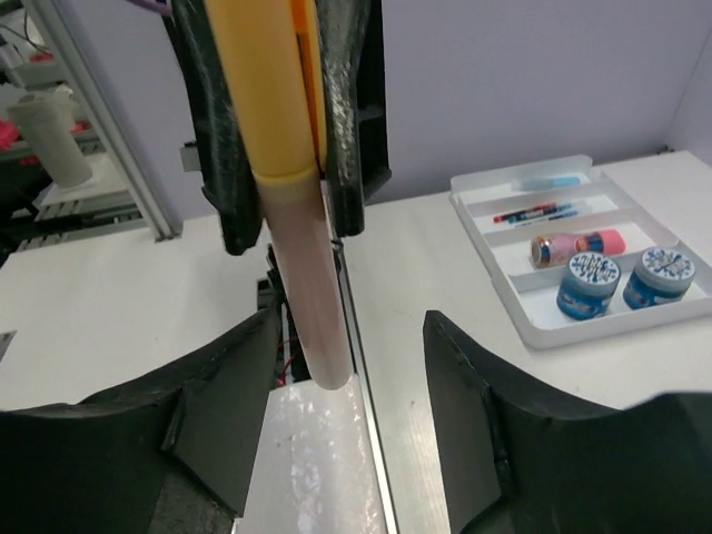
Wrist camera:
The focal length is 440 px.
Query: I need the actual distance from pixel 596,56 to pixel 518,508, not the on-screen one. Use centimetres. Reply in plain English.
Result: ~87.5 centimeters
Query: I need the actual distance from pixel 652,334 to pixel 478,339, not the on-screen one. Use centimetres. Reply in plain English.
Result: ~22.0 centimeters
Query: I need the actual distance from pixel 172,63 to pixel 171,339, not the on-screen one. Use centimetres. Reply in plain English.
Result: ~40.4 centimeters
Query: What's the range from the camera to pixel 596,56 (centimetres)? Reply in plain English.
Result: Depth: 74.7 centimeters.
